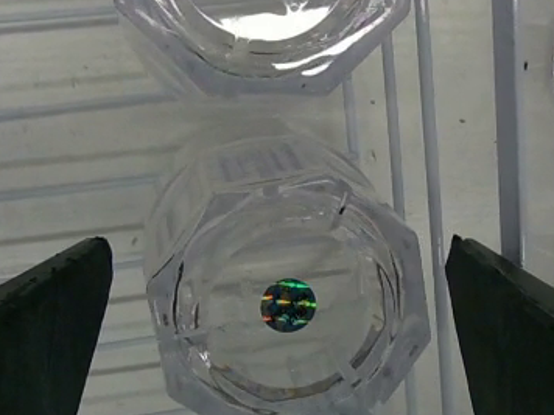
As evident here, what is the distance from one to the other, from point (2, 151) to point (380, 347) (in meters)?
0.165

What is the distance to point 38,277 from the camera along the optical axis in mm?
122

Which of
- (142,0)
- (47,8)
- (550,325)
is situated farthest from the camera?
(47,8)

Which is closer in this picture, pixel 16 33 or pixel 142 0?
pixel 142 0

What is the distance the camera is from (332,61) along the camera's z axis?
131mm

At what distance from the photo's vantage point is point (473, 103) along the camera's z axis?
0.241m

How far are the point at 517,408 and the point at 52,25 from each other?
0.201 m

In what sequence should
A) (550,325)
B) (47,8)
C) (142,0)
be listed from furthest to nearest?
(47,8)
(142,0)
(550,325)

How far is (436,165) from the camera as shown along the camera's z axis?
246 mm

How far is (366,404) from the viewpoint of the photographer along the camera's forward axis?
14.7 centimetres

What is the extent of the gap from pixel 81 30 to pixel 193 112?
5.1cm

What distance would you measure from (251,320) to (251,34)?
6.3 cm

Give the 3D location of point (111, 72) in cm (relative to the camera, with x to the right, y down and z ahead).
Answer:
(-6.2, -5.1, 22.9)

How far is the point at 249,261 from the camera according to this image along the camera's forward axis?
0.135 m

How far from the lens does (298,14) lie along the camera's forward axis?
12.8cm

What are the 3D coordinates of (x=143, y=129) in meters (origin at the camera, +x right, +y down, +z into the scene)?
(-0.051, -0.030, 0.235)

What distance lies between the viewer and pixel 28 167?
235mm

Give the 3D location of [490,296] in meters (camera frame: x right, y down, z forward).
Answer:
(0.042, 0.017, 0.118)

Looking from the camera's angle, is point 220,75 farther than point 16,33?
No

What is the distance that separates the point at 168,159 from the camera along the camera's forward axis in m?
0.238

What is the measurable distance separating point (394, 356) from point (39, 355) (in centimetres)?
7.8

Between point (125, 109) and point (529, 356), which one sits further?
point (125, 109)

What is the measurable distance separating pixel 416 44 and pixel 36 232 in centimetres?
16.6
